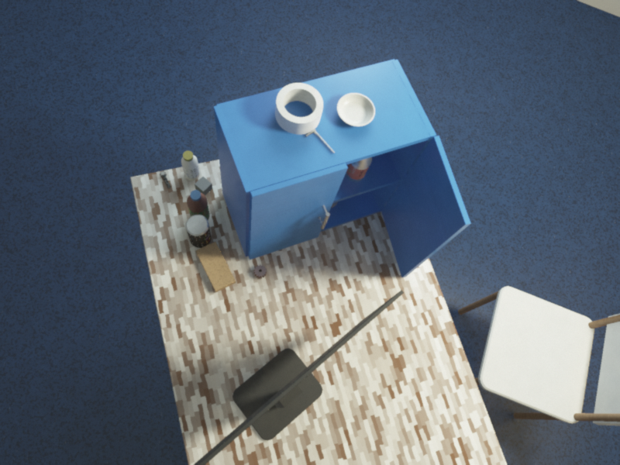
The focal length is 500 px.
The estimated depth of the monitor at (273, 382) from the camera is 4.7 feet.
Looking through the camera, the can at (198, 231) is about 4.7 feet away.
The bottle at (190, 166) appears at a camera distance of 5.0 feet.
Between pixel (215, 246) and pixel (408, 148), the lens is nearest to pixel (408, 148).
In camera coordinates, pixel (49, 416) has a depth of 6.9 feet.
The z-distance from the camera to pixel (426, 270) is 5.3 feet.
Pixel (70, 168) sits 8.2 feet from the camera.
